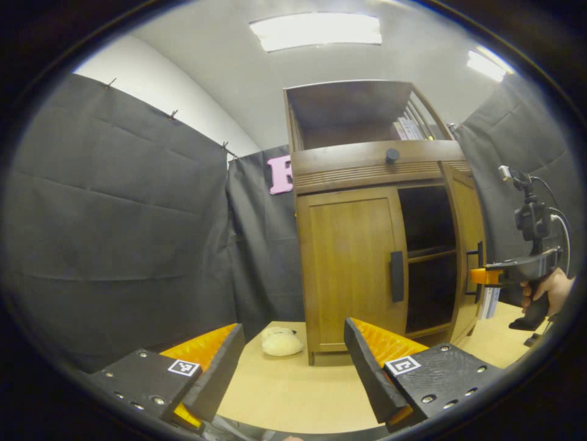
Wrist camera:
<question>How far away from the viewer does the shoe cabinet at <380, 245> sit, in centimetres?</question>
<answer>about 43.1 centimetres</answer>
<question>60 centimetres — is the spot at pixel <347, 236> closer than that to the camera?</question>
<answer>yes</answer>
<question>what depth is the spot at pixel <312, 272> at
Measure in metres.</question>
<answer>about 0.441 metres</answer>
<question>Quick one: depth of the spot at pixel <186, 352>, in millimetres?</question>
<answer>about 83 millimetres</answer>
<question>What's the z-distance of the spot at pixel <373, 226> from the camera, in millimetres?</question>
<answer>about 437 millimetres</answer>
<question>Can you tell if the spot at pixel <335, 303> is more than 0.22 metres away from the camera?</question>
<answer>yes</answer>
